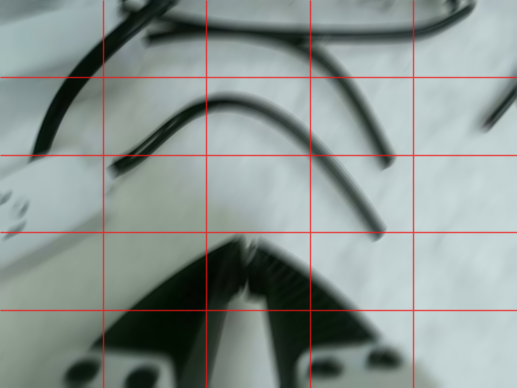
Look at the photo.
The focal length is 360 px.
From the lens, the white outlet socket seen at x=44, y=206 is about 12 centimetres away.
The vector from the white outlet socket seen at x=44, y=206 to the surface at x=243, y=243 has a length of 7 centimetres.
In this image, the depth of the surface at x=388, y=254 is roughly 13 centimetres.
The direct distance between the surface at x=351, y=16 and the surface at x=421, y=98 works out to 4 centimetres.
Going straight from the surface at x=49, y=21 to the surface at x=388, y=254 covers 14 centimetres.
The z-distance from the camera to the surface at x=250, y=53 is 14 centimetres.
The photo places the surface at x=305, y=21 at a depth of 14 centimetres.
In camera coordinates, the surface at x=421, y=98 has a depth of 14 centimetres.
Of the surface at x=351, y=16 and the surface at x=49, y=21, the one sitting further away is the surface at x=351, y=16.
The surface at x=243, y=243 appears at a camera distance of 14 centimetres.
